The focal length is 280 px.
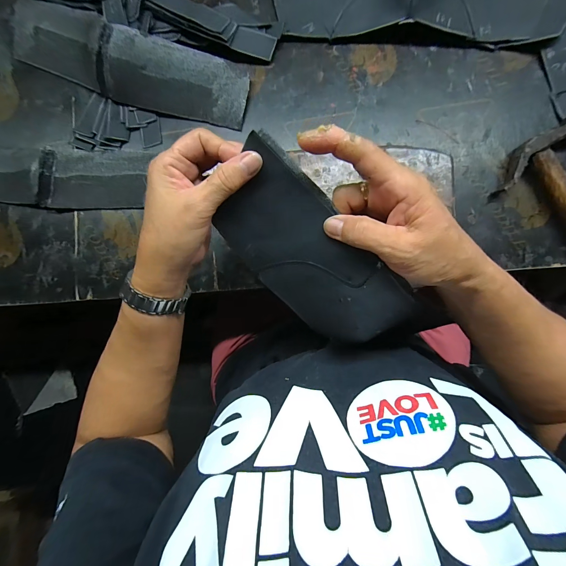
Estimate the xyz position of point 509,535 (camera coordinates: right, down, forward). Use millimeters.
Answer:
(108, 120, 141)

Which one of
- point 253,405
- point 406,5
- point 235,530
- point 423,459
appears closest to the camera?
point 235,530

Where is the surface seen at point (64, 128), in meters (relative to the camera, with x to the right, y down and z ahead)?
(-0.284, -0.200, 0.355)

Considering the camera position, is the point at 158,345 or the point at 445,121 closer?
the point at 158,345

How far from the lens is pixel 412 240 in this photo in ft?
0.625

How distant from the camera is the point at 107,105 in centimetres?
34.4

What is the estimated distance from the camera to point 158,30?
32.4cm

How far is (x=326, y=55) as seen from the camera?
35.6 cm

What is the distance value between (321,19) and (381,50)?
0.086 meters

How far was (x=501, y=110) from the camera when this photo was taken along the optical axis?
35.1 cm

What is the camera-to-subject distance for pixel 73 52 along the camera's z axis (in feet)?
1.107

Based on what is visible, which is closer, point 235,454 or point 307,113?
point 235,454

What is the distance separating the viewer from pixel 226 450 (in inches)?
7.93

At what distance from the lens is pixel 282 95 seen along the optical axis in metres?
0.356

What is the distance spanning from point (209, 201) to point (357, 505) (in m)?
0.216

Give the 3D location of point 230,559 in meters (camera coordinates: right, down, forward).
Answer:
(-0.027, 0.141, 0.147)

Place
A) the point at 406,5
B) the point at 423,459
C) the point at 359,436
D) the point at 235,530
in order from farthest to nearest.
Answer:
the point at 406,5, the point at 359,436, the point at 423,459, the point at 235,530

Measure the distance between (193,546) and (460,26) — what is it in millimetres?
558

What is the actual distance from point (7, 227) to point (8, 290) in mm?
84

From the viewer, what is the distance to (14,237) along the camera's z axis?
36.4 cm

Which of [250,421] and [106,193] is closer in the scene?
[250,421]

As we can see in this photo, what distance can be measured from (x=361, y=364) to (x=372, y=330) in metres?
0.046

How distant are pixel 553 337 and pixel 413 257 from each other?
14.6 cm
